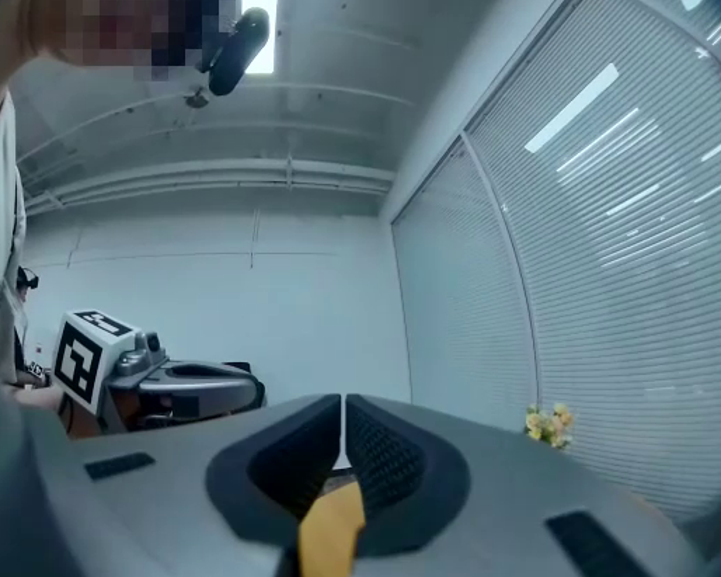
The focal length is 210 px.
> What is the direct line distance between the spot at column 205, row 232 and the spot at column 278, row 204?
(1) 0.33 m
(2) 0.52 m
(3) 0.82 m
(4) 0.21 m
3
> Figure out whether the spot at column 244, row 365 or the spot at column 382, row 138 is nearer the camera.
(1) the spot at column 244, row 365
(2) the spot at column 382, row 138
1
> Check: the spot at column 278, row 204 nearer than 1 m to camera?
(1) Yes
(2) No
2
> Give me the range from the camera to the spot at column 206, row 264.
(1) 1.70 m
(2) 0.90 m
1
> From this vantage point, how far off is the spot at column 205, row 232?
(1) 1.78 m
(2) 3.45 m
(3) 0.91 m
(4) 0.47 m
1
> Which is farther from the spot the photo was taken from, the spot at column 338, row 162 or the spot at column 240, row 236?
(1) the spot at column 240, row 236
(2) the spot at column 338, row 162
2
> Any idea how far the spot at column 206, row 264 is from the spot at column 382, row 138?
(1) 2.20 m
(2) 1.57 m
1
